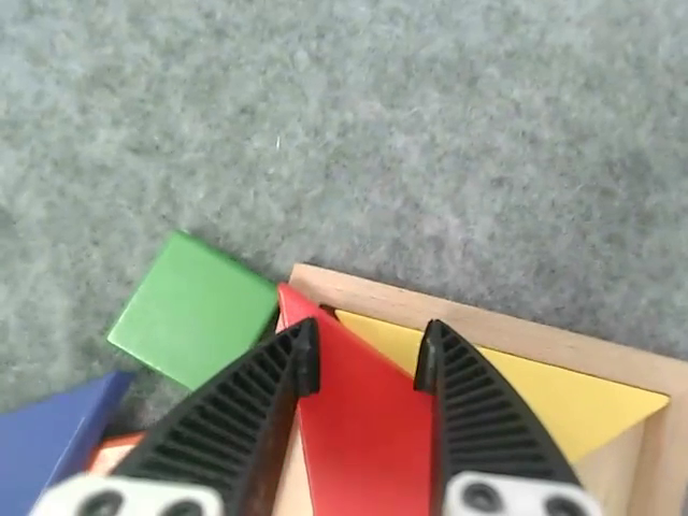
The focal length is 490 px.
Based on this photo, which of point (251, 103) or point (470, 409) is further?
point (251, 103)

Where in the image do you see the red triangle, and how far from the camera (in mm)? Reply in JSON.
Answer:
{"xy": [360, 420], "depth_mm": 136}

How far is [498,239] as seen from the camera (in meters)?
0.151

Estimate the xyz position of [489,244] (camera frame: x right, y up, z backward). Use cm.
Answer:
(4.7, 0.2, -15.1)

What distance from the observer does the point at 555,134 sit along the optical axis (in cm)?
15.3

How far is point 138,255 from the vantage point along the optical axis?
0.495 feet

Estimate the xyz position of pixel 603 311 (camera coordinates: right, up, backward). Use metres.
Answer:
(0.081, -0.018, -0.151)

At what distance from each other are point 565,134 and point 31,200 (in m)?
0.167

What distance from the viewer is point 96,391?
0.134 meters

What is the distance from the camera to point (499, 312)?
0.493ft

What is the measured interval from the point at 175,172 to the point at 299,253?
4.6 centimetres

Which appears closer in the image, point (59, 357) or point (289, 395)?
point (289, 395)

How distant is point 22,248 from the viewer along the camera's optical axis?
0.495ft

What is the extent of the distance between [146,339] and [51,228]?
0.048m

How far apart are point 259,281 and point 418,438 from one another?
0.063 m

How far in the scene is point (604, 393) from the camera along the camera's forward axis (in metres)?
0.143

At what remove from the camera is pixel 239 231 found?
0.494 feet

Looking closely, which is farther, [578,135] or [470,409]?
[578,135]
